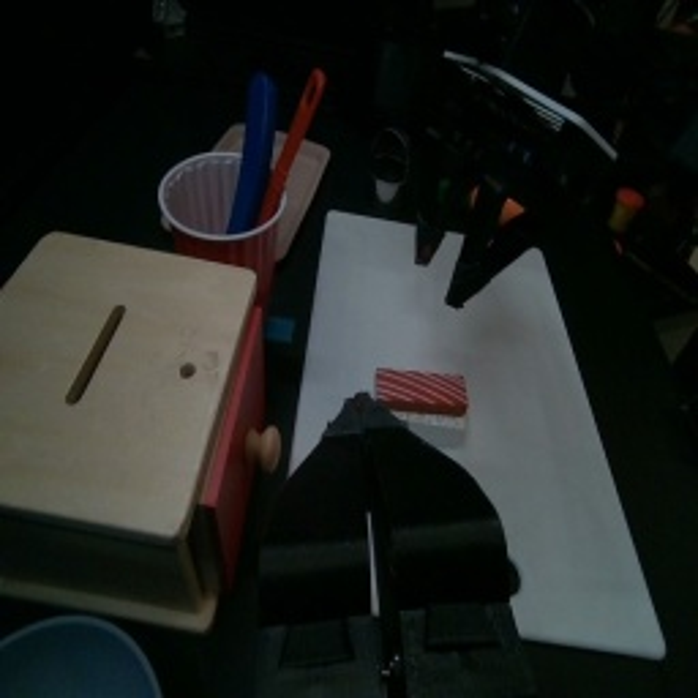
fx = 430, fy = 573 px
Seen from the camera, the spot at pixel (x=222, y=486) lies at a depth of 23.1 cm.
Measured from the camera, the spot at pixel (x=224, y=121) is 65.6 cm away.
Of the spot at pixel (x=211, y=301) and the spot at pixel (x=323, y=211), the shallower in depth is the spot at pixel (x=211, y=301).
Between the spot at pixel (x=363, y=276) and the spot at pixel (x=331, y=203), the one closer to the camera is the spot at pixel (x=363, y=276).
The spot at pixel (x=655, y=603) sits 32.2 cm from the camera.
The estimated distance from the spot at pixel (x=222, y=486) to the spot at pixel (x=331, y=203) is 39.6 cm.
